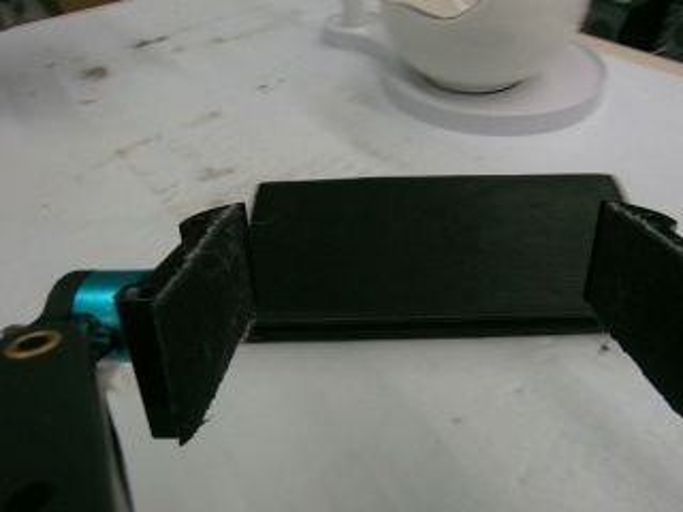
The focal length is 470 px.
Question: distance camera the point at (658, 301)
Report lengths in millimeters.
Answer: 81 mm

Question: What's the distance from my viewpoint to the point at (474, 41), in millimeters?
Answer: 264 mm

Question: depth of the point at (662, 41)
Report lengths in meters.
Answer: 1.341 m

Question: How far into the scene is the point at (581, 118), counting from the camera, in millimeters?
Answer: 302 mm

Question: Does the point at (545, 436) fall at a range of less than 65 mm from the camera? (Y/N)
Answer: N

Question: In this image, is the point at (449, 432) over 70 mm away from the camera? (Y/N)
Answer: Y

